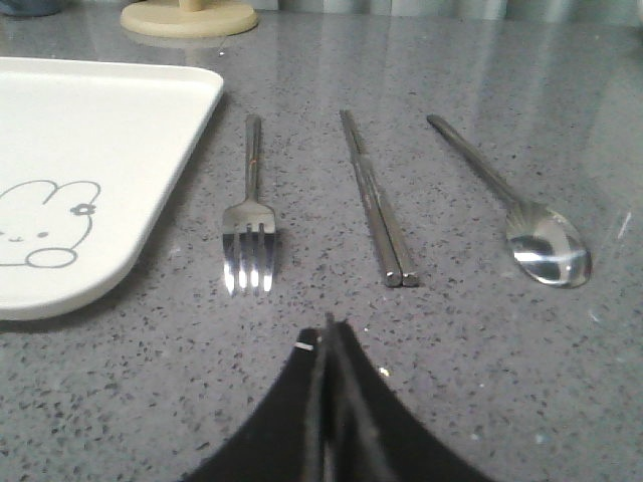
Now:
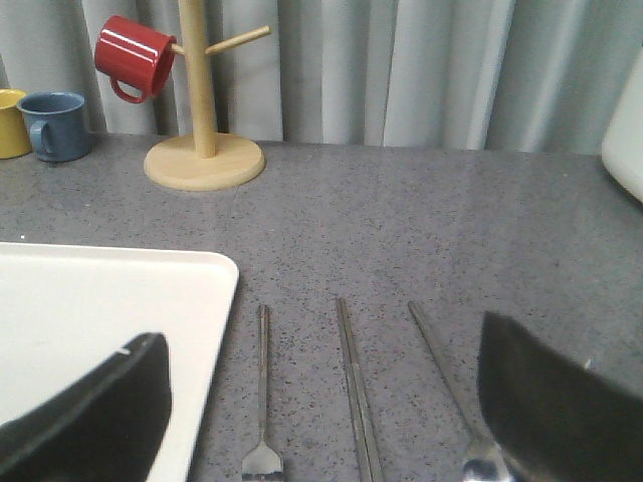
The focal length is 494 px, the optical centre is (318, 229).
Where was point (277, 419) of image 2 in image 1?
[270, 198]
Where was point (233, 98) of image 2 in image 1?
out of view
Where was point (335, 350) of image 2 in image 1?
[340, 149]
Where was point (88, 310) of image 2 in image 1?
[42, 112]
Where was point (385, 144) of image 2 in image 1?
[393, 14]
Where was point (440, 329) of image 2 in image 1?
[466, 136]
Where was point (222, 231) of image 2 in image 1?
[207, 65]
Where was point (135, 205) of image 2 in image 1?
[107, 45]
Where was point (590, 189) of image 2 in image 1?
[625, 46]
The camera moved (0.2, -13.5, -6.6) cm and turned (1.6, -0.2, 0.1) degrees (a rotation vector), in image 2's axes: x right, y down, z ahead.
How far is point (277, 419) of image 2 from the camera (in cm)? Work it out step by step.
Same point in image 1: (270, 198)
Lens distortion: small
Corrected for the turn = (270, 198) rotated by (-1.6, 0.2, -0.1) degrees = (272, 212)
Disparity in y = 212 − 419 = -207 px
Pixels from centre = 212 − 229 = -17 px
Depth = (focal length × move down − pixels from centre × move ahead) / disparity = (494 × (-13.5) − (-17) × (-6.6)) / (-207) = (-6669 − 112.2) / (-207) = -6781.2 / (-207) = 32.8 cm
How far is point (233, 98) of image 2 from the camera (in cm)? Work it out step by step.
Same point in image 1: out of view, so can't triangulate
Depth ≈ 68.8 cm
